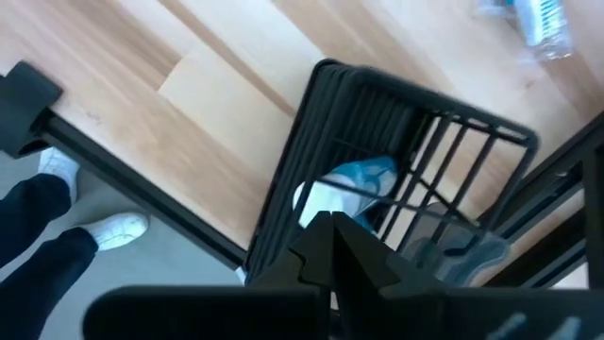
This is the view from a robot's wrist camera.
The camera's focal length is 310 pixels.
Which has the larger depth value, the wrapped blue toothbrush @ (363, 179) or point (440, 71)?
Answer:
Point (440, 71) is farther.
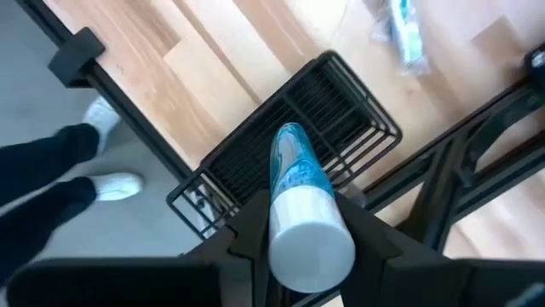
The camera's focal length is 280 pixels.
Which has the larger depth value, point (369, 35) or point (244, 237)?
Answer:
Point (369, 35) is farther.
